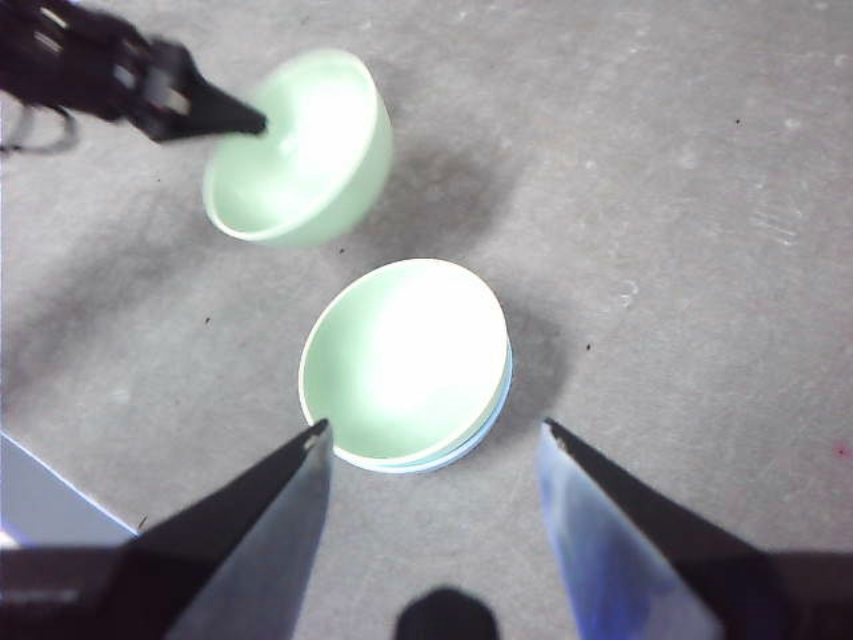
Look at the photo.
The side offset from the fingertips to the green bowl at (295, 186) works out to 11.2 cm to the left.
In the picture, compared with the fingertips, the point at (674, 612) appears lower.
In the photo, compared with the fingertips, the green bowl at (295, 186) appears higher.
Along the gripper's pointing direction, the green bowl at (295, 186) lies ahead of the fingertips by 36.8 cm.
